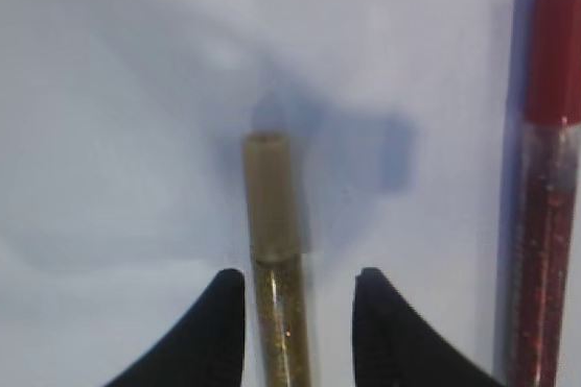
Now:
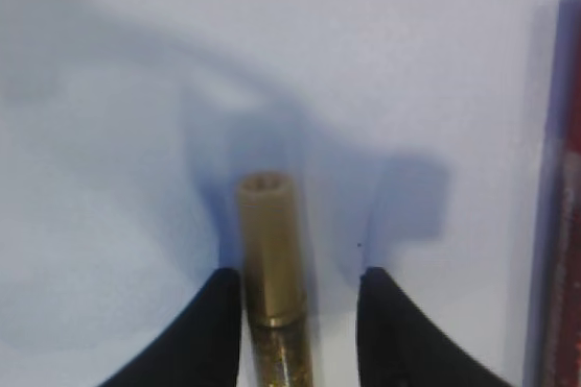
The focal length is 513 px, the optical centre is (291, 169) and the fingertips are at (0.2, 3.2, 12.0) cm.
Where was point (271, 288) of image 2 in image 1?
[269, 228]
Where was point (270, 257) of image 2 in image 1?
[268, 200]
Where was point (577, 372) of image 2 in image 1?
[537, 325]
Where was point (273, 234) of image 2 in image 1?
[271, 180]
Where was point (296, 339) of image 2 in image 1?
[291, 274]
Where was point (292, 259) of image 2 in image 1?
[287, 203]
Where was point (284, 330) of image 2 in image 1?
[281, 266]
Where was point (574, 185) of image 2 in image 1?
[529, 151]
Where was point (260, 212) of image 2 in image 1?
[261, 161]
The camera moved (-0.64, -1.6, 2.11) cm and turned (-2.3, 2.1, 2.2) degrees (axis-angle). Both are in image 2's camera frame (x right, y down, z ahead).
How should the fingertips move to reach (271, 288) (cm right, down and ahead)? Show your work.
Same point in image 1: (269, 228)
Lens distortion: small
Corrected for the turn = (269, 228) rotated by (2.3, -2.1, -2.2) degrees = (252, 208)
Shift in y = 208 - 288 = -80 px
Pixels from centre = 208 - 169 = 39 px
Depth = (focal length * move down - pixels from centre * move ahead) / shift = (513 * (-1.6) - 39 * 2.11) / (-80) = (-820.8 - 82.29) / (-80) = -903.09 / (-80) = 11.3 cm
Right of the camera = (x - centre x) * depth / focal length = (271 - 291) * 11.3 / 513 = -0.4 cm
Down from the camera = (y - centre y) * depth / focal length = (288 - 169) * 11.3 / 513 = 2.6 cm
Offset = (right, down, depth) - fingertips = (-0.4, 2.6, 11.3) - (0.2, 3.2, 12.0) = (-0.6, -0.6, -0.7) cm
Between the fingers? yes
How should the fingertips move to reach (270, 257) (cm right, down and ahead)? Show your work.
Same point in image 1: (268, 200)
Lens distortion: small
Corrected for the turn = (268, 200) rotated by (2.3, -2.1, -2.2) degrees = (250, 181)
Shift in y = 181 - 257 = -76 px
Pixels from centre = 181 - 169 = 12 px
Depth = (focal length * move down - pixels from centre * move ahead) / shift = (513 * (-1.6) - 12 * 2.11) / (-76) = (-820.8 - 25.32) / (-76) = -846.12 / (-76) = 11.1 cm
Right of the camera = (x - centre x) * depth / focal length = (270 - 291) * 11.1 / 513 = -0.5 cm
Down from the camera = (y - centre y) * depth / focal length = (257 - 169) * 11.1 / 513 = 1.9 cm
Offset = (right, down, depth) - fingertips = (-0.5, 1.9, 11.1) - (0.2, 3.2, 12.0) = (-0.7, -1.3, -0.9) cm
Between the fingers? maybe
